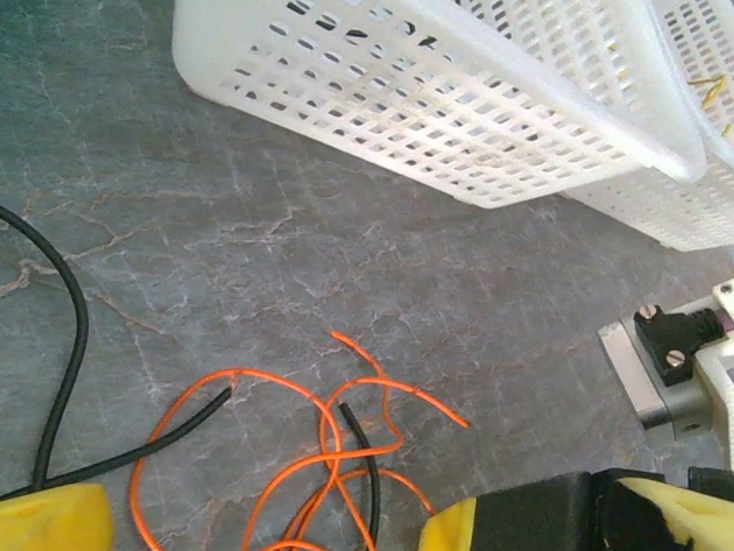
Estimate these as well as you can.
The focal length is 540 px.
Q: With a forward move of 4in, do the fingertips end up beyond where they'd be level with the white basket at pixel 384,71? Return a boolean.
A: false
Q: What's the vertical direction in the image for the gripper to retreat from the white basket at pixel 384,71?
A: down
